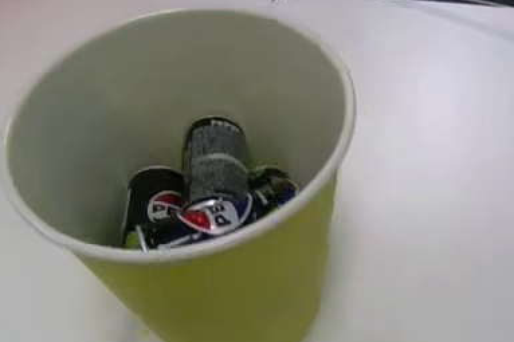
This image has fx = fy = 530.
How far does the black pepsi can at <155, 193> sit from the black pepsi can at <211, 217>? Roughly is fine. 7 centimetres
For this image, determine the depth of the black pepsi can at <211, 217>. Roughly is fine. 34 centimetres
